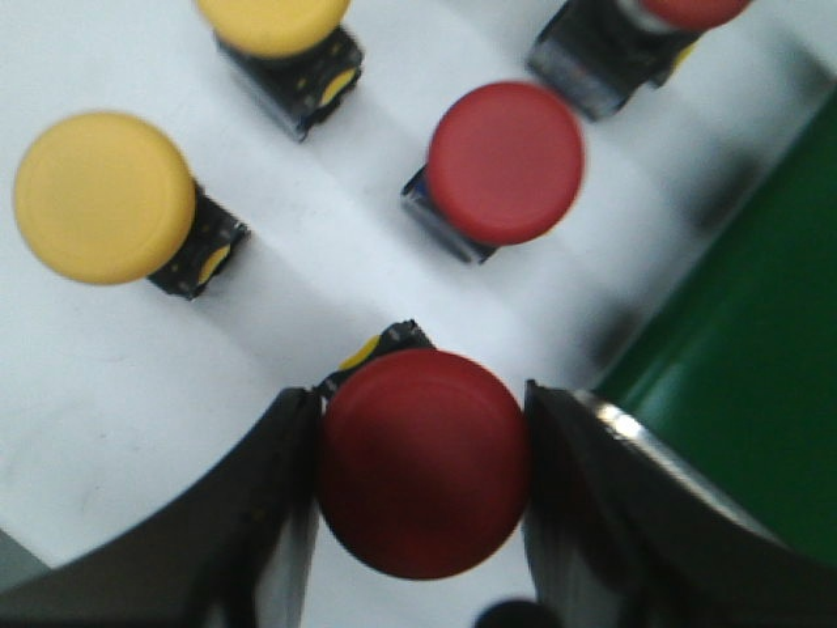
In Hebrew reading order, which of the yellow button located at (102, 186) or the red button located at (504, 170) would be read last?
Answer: The yellow button
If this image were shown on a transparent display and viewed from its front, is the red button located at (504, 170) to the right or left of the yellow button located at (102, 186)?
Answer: Right
